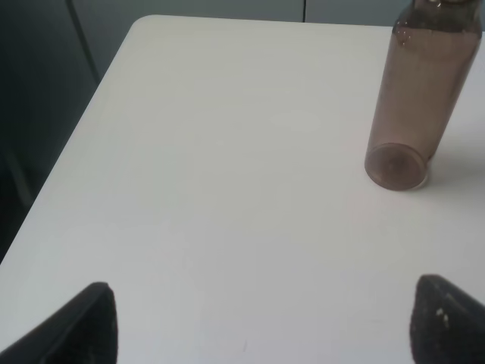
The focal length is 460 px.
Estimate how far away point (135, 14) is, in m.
0.759
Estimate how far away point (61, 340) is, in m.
0.083
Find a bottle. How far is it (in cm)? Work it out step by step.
Position in the image: (436, 33)
Edge pixels: (381, 83), (456, 99)
Span in pixels = √((456 - 381)² + (99 - 83)²) = 77 px
True span ≈ 5.8 cm
Distance = focal length · true span / span in pixels = 460 · 5.8 / 77 = 34.6 cm
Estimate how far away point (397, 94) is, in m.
0.364
